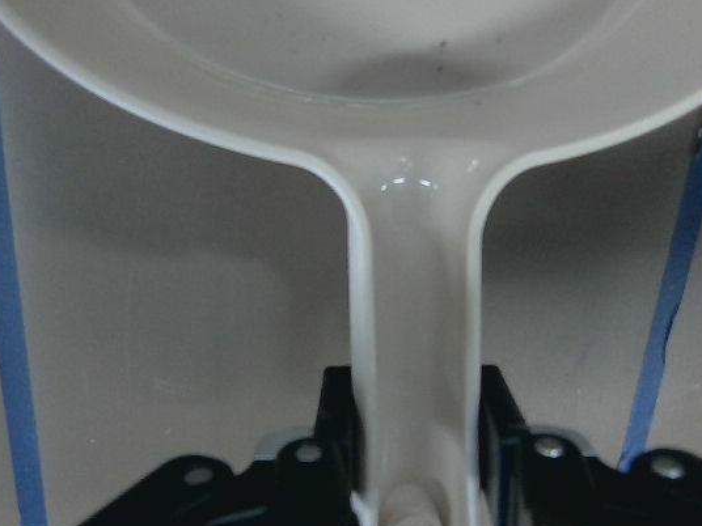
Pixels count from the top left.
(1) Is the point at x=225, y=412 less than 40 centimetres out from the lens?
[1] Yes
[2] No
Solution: 1
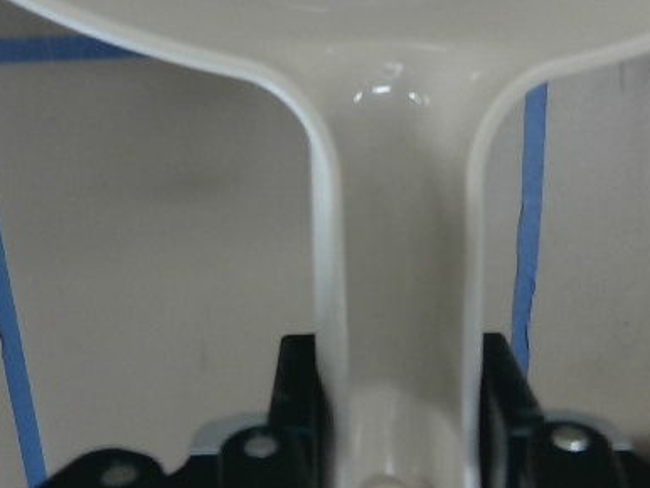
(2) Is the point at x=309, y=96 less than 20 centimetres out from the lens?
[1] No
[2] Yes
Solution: 2
